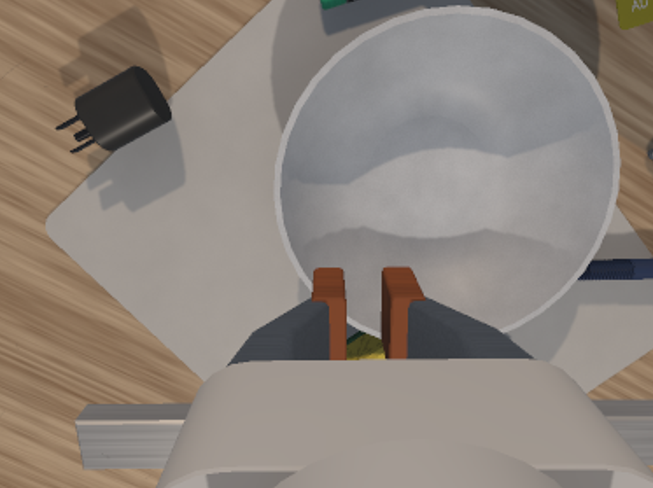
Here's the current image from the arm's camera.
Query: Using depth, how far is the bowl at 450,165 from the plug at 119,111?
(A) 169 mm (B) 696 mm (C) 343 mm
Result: (A) 169 mm
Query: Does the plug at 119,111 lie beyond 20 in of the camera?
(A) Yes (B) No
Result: (B) No
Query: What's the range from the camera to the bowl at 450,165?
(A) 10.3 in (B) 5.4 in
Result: (A) 10.3 in
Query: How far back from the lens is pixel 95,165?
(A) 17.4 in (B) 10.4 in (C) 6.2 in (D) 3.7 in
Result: (B) 10.4 in
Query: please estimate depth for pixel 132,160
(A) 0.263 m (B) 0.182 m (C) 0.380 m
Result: (A) 0.263 m
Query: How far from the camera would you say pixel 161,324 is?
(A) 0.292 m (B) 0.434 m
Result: (A) 0.292 m
